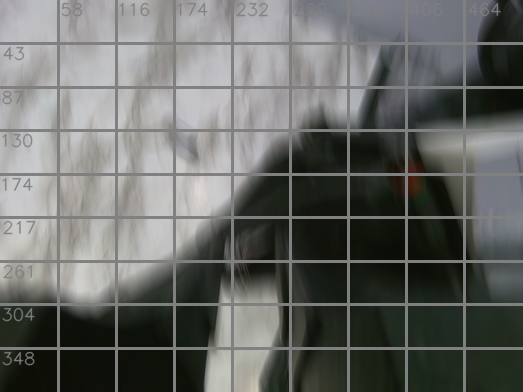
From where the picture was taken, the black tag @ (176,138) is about 46.5 cm away.
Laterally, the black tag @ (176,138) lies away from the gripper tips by 12.1 cm to the left.
